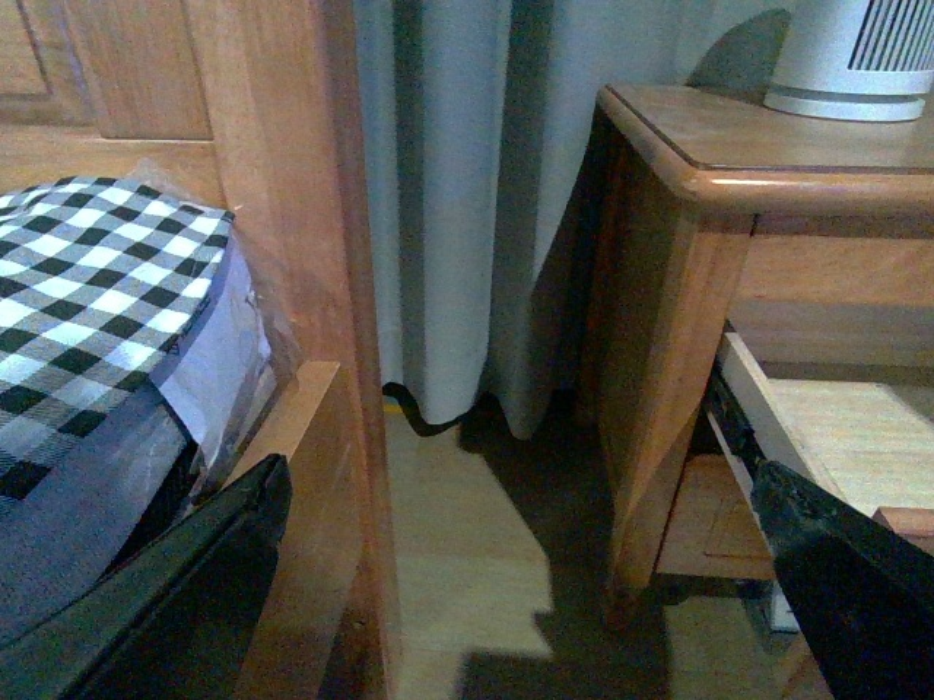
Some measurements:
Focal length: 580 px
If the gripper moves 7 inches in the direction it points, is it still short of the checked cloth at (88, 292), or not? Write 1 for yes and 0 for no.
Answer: 0
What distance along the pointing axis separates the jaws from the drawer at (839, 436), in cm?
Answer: approx. 22.4 centimeters
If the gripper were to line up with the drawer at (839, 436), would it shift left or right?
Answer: right
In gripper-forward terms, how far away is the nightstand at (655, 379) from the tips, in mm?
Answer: approx. 301 millimeters
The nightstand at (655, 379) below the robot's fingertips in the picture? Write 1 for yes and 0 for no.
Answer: 0
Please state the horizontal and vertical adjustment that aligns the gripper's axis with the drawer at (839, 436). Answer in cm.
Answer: right: 23.6 centimeters, down: 16.4 centimeters
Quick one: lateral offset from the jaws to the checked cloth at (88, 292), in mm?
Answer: left: 152 millimeters
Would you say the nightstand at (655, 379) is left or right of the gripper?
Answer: right
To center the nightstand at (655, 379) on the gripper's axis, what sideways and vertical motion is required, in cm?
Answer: right: 13.7 centimeters, down: 16.9 centimeters
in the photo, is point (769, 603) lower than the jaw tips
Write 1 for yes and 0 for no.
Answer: 1
